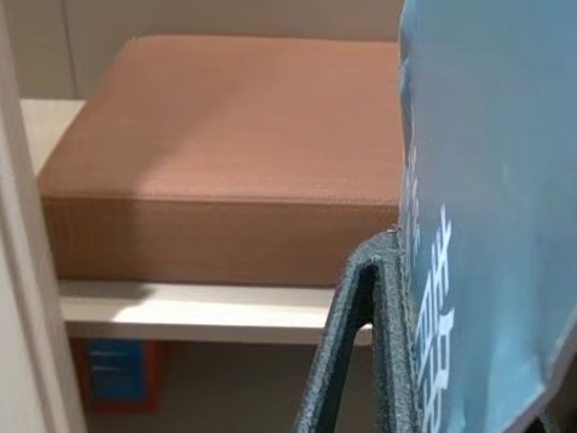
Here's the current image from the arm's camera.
**Question:** I'd like to know the distance between point (140, 278) and point (327, 130). Answer in millimeters.
**Answer:** 233

**Question:** Check if point (108, 363) is closer to camera than point (140, 278).
**Answer:** no

**Question:** please estimate depth for point (254, 156)
Answer in millimeters.
**Answer:** 725

**Question:** Find which of point (327, 130) and point (211, 373) lies farther from the camera.
**Answer:** point (211, 373)

**Question:** At what distance from the camera does point (19, 426) appear in millimeters?
**Answer:** 595

